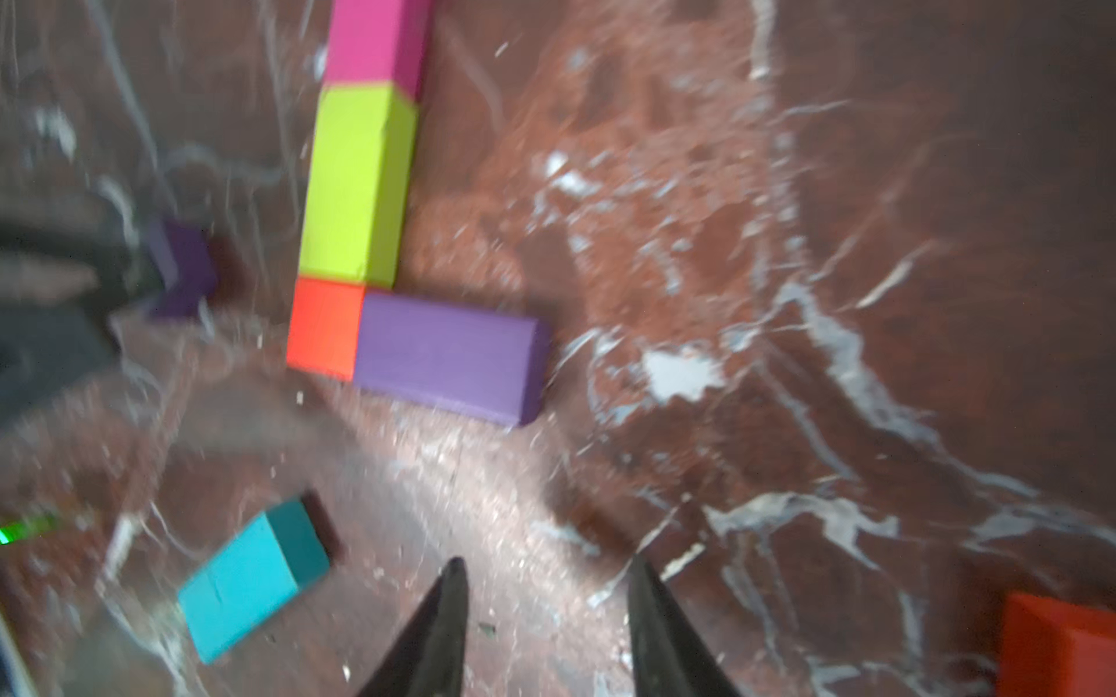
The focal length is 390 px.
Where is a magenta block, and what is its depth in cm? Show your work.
Position in the image: (378, 30)
Edges: (329, 36), (424, 51)
Size in pixels = √((424 − 329)² + (51 − 36)²) = 96 px
True size ≈ 3.2 cm
Distance = focal length × true size / size in pixels = 390 × 3.2 / 96 = 13.0 cm
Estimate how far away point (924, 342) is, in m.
0.09
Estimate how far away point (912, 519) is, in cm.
9.4
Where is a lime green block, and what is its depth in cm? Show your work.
Position in the image: (366, 114)
Edges: (310, 174), (407, 187)
Size in pixels = √((407 − 310)² + (187 − 174)²) = 98 px
True size ≈ 3.3 cm
Distance = focal length × true size / size in pixels = 390 × 3.3 / 98 = 13.1 cm
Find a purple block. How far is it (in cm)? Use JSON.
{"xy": [447, 356], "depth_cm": 11.7}
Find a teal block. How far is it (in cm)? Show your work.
Position in the image: (273, 560)
Edges: (224, 547), (275, 611)
Size in pixels = √((275 − 224)² + (611 − 547)²) = 82 px
True size ≈ 3.1 cm
Distance = focal length × true size / size in pixels = 390 × 3.1 / 82 = 14.7 cm
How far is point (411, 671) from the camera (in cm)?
6.3
